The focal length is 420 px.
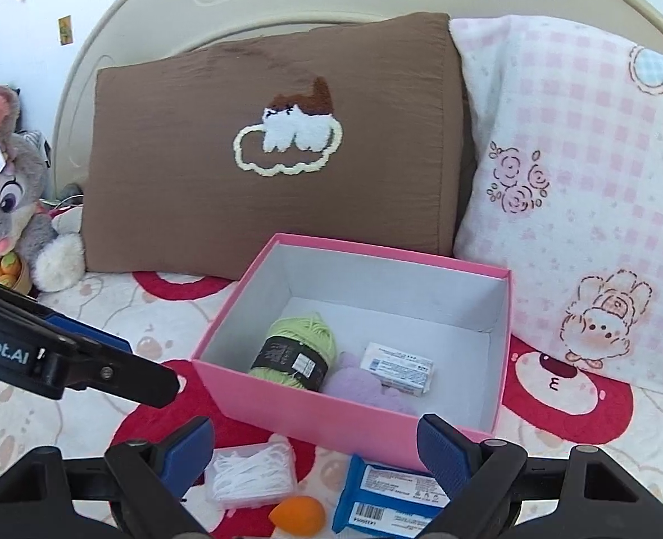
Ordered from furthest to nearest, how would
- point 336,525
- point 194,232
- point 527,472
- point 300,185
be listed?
point 194,232 → point 300,185 → point 336,525 → point 527,472

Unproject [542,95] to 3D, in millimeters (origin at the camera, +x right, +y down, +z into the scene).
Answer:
(209, -180, 355)

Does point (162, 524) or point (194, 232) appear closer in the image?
point (162, 524)

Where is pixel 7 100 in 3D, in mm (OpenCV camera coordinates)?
(-417, -243, 396)

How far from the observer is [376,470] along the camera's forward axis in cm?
37.1

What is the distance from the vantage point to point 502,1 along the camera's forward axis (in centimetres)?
39.5

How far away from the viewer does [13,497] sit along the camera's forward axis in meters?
0.06

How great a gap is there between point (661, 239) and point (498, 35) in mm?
276

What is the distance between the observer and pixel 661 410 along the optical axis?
382mm

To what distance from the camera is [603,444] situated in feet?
1.20

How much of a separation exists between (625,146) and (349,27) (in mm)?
342

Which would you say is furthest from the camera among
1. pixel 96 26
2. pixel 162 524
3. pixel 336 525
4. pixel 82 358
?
pixel 96 26

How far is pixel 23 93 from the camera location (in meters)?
1.08

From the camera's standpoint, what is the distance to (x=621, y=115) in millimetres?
321

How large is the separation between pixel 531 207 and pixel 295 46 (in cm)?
34.5

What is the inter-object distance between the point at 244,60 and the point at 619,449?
0.69 m

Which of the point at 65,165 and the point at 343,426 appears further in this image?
the point at 65,165

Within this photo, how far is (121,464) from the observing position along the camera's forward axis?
0.244ft

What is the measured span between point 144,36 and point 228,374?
2.204 ft

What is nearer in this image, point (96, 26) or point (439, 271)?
point (439, 271)

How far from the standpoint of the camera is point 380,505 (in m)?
0.34

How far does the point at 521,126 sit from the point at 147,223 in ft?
1.75

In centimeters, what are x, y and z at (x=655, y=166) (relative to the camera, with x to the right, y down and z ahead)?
(32.7, -11.8, 32.2)
